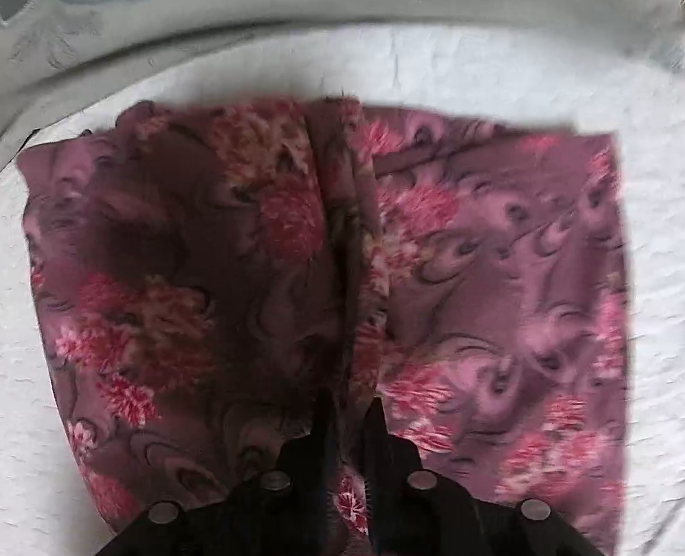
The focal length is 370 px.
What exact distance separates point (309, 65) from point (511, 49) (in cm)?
11.3

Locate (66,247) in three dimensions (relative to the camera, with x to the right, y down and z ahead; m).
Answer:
(-0.125, -0.017, 0.131)

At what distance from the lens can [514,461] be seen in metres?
0.135

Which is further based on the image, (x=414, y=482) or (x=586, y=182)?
(x=586, y=182)

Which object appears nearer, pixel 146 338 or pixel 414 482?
pixel 414 482

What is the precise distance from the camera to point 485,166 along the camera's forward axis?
140 millimetres

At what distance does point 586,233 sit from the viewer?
147mm

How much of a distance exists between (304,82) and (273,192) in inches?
2.85

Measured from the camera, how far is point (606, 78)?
0.155 m

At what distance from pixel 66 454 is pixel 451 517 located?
22.3 cm

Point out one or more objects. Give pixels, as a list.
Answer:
- grey pillow (37, 44)

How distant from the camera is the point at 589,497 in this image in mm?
138

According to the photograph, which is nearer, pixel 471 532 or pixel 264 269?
pixel 471 532

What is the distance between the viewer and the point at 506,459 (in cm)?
13.4

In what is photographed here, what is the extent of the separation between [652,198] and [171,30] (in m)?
0.269

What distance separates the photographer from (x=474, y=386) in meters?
0.133

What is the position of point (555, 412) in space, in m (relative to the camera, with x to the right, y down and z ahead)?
(0.097, 0.059, 0.138)

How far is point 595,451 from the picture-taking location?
0.462 feet
